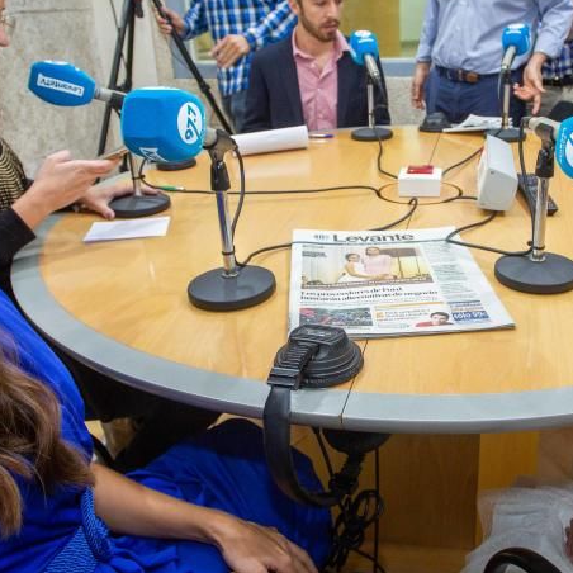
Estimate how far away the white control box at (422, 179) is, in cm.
152.1
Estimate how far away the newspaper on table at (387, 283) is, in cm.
107.0
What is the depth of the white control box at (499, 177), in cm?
137.5
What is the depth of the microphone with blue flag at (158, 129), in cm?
90.0
